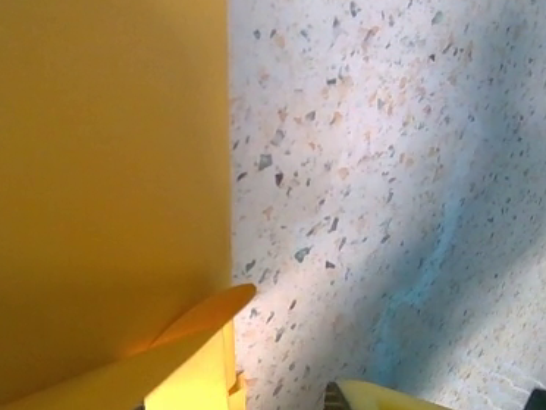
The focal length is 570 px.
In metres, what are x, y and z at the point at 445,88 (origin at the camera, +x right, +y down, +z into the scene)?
(0.038, -0.026, 0.131)

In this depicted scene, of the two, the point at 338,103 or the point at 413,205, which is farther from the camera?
the point at 413,205

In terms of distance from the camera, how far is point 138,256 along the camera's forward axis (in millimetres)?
80

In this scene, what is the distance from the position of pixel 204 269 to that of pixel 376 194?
5.0 centimetres

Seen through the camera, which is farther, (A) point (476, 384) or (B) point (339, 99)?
(A) point (476, 384)

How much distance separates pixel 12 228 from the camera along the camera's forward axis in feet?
0.210

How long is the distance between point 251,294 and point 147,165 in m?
0.031

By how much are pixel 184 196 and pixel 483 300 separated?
16.5cm

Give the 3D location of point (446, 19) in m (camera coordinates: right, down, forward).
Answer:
(0.036, -0.038, 0.120)

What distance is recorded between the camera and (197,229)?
0.087 m

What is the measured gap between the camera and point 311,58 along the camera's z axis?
0.307 ft

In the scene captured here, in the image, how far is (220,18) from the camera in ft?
0.251

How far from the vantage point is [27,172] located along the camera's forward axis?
63 mm

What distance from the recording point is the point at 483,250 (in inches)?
7.68

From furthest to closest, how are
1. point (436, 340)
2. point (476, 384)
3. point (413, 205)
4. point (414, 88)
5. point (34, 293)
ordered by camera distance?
point (476, 384)
point (436, 340)
point (413, 205)
point (414, 88)
point (34, 293)

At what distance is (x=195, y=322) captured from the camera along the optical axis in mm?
90

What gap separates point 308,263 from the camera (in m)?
0.117

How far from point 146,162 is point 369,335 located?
0.321ft

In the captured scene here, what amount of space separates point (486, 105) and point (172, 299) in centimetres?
10.3

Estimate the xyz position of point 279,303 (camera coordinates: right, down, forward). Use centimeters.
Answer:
(0.1, 2.0, 11.5)

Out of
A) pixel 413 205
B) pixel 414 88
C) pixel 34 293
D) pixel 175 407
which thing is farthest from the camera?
pixel 413 205

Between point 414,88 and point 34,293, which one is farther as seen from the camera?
point 414,88

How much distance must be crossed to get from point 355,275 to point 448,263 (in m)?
0.053
